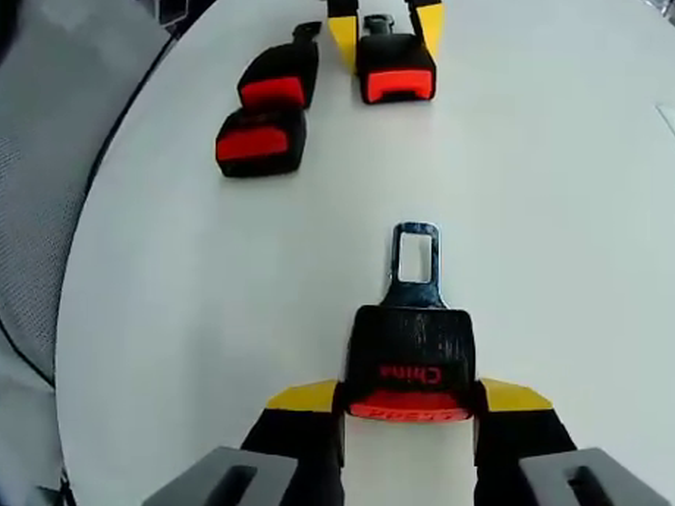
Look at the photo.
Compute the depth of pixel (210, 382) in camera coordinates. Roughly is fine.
14 cm or so.

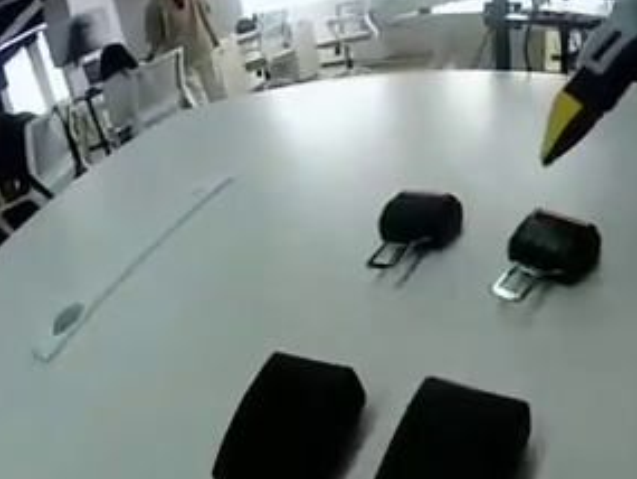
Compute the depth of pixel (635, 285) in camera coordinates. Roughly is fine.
24 cm or so.

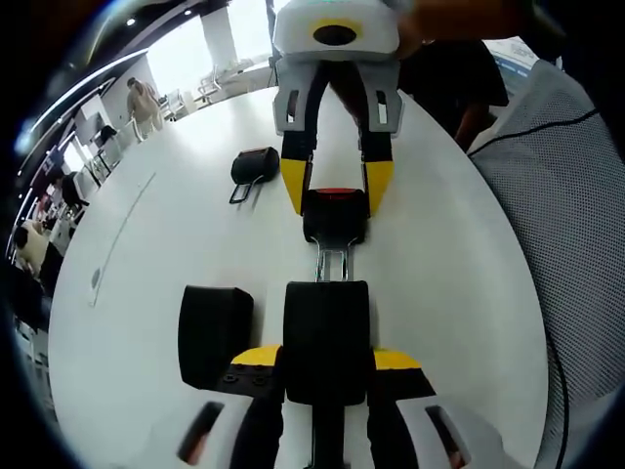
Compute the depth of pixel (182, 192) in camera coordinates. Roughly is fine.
24 cm or so.

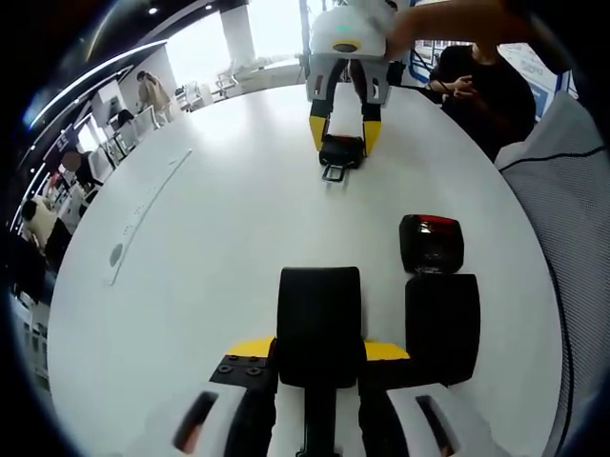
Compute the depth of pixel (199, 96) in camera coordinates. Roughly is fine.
235 cm or so.

